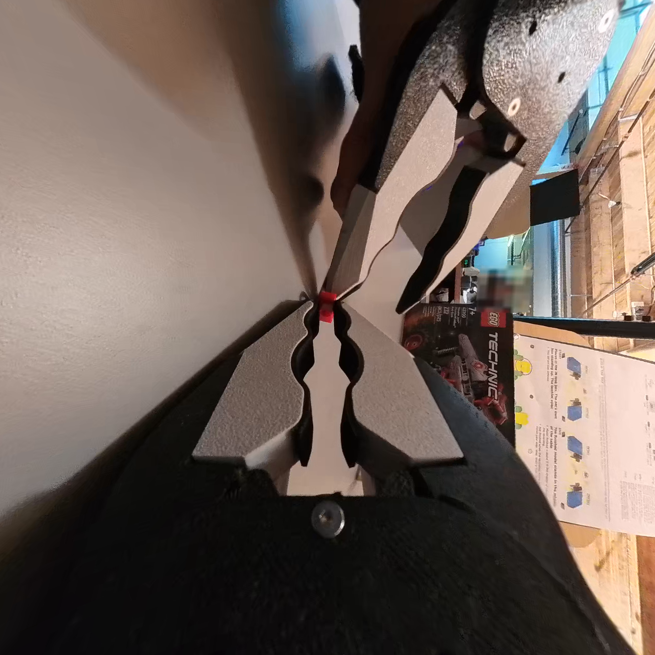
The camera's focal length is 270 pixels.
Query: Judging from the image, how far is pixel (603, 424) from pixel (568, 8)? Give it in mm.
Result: 592 mm
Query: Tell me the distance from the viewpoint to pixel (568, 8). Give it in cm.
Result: 9.7 cm
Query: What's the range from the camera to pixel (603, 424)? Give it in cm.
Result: 46.1 cm
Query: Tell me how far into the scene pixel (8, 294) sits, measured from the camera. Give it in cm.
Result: 5.2 cm
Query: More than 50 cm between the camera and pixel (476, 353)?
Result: No
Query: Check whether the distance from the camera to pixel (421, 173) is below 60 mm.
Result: No
